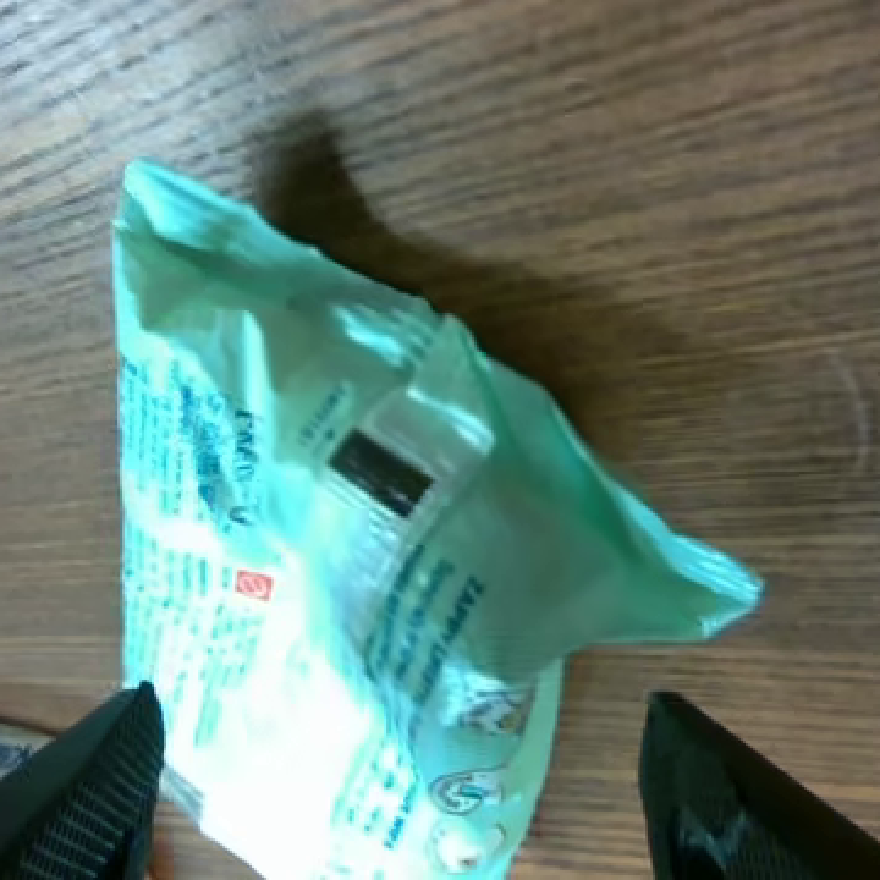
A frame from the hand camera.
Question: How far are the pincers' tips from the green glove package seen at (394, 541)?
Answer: 2.6 cm

